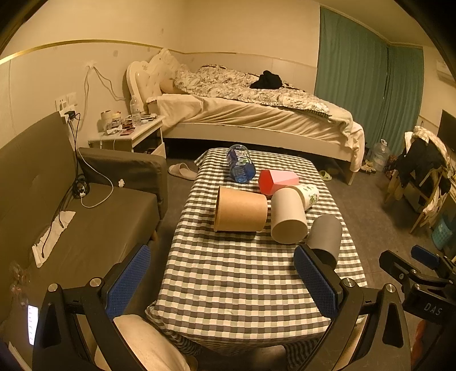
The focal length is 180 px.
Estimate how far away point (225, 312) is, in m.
0.219
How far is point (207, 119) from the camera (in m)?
1.291
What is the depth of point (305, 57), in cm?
183.4
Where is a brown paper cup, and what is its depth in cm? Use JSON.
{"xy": [239, 210], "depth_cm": 29.7}
